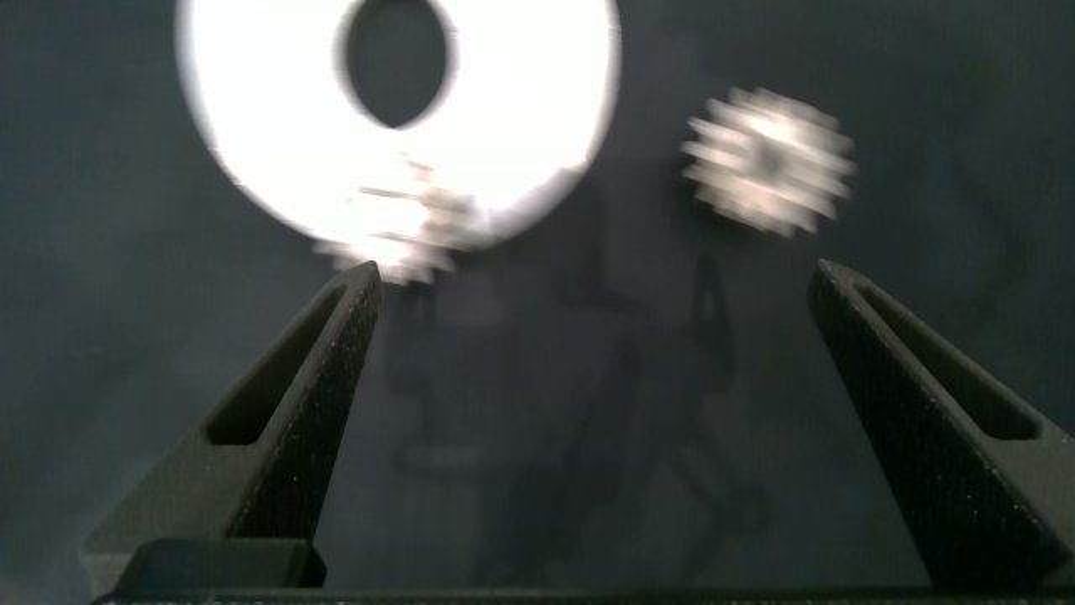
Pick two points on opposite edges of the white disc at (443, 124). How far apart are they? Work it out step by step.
Actual size ≈ 15.0 cm
Endpoints: (199, 124), (607, 124)
Size in the image = 607 - 199 = 408 px
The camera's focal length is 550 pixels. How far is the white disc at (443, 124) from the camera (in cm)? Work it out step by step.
Depth = focal length * actual size / size in the image = 550 * 15.0 / 408 = 20.2 cm
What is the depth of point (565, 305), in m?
0.211
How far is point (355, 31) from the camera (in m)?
0.193
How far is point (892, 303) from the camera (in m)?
0.105
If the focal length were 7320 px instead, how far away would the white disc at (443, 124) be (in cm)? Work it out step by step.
Depth = focal length * actual size / size in the image = 7320 * 15.0 / 408 = 269.1 cm
